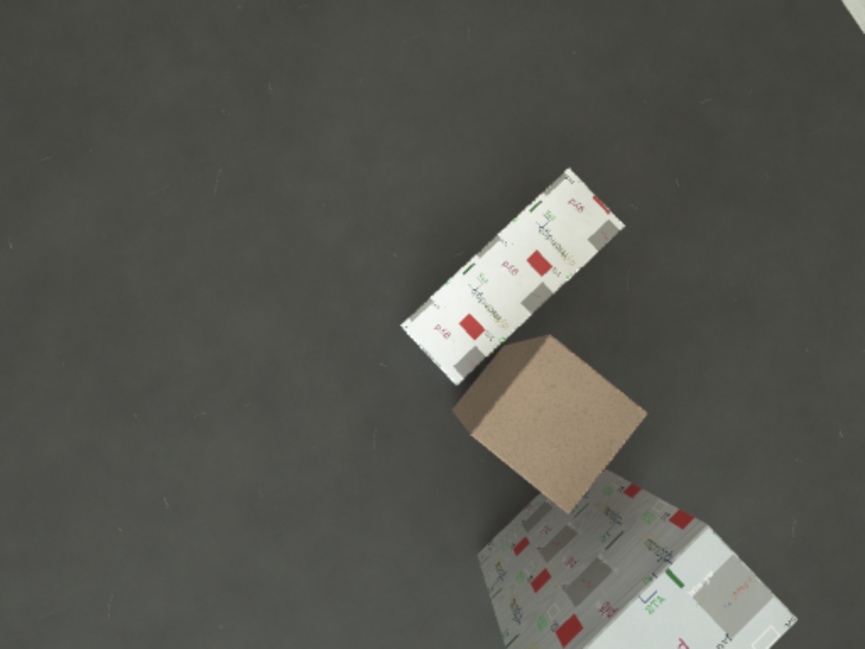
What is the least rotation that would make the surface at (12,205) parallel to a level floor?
0 degrees.

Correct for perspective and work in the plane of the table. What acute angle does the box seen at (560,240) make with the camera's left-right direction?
43 degrees.

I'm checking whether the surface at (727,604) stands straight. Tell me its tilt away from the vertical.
90 degrees.

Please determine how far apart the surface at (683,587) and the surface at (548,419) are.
3.4 inches.

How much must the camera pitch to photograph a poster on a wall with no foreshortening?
86 degrees.

